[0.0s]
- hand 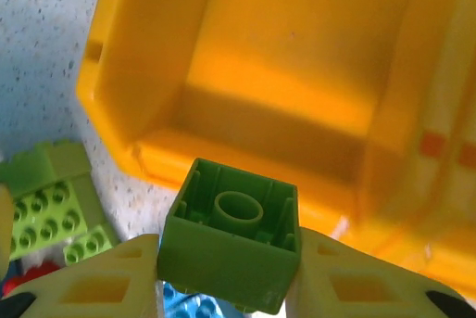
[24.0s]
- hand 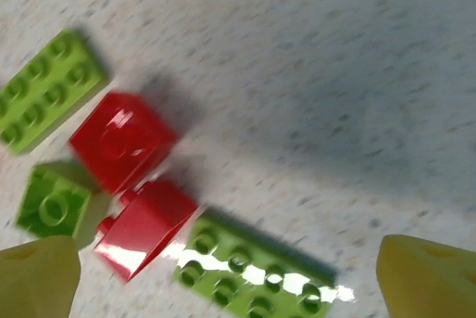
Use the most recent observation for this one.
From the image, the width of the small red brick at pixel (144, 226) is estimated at 2 centimeters.
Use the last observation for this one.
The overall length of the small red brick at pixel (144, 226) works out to 4 centimeters.
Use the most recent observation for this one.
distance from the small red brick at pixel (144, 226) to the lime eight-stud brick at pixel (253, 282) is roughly 5 centimeters
